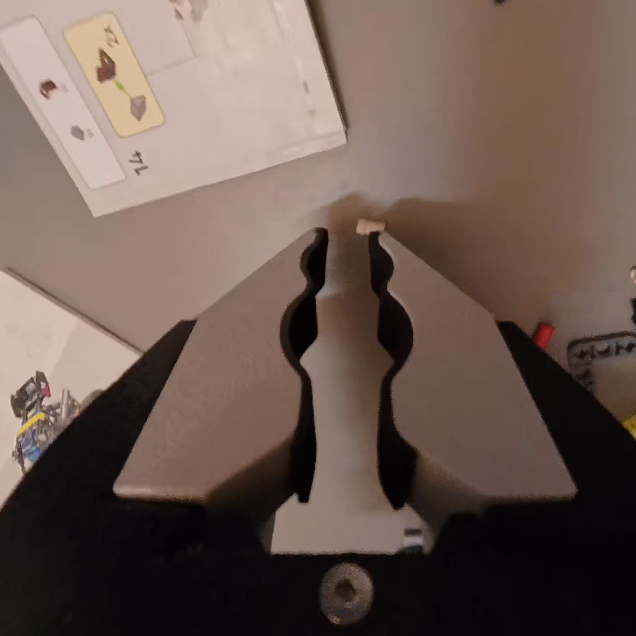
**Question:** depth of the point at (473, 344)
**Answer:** About 0.089 meters.

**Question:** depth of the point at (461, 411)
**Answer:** About 0.076 meters.

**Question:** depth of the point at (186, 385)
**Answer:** About 0.084 meters.

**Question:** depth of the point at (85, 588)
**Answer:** About 0.059 meters.

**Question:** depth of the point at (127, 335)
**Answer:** About 0.196 meters.

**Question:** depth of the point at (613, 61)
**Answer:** About 0.129 meters.

